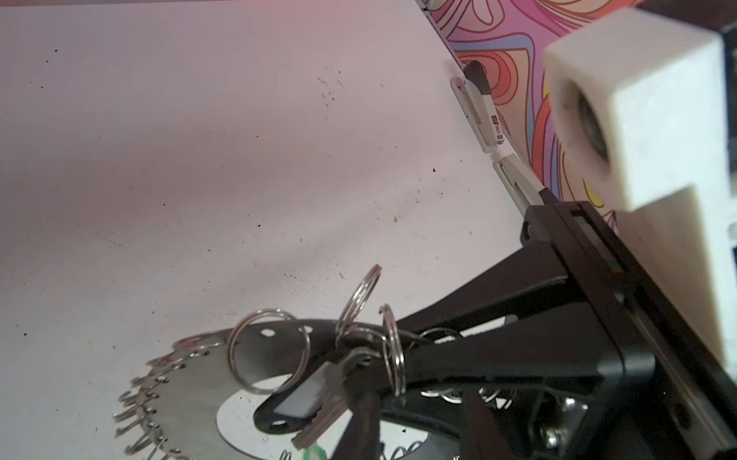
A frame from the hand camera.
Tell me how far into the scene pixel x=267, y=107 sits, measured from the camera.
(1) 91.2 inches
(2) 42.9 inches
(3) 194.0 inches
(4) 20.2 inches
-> 4
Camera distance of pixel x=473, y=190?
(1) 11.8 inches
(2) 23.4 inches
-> 2
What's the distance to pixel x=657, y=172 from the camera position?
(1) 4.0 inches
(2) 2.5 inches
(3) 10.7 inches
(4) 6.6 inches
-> 2
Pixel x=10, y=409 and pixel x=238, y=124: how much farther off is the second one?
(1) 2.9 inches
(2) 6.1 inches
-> 2
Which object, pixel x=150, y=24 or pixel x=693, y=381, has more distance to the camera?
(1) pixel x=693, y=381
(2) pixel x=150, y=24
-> 2
